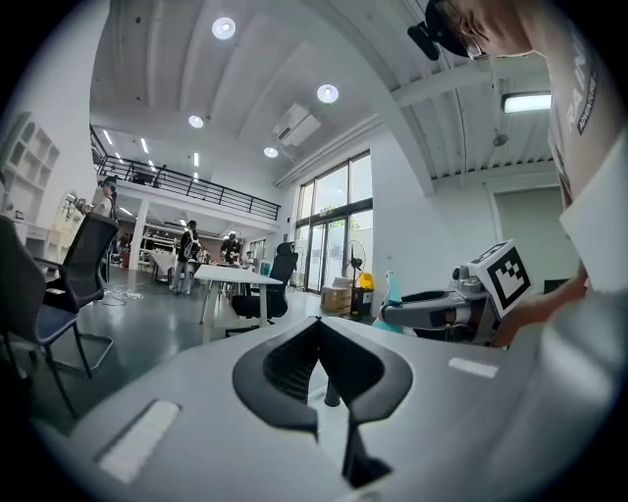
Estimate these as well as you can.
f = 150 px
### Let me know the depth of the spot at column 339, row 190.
445cm

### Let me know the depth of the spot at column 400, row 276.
254cm

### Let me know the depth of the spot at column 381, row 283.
279cm

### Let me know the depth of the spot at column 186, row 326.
128cm

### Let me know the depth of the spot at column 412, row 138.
125cm

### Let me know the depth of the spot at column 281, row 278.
152cm

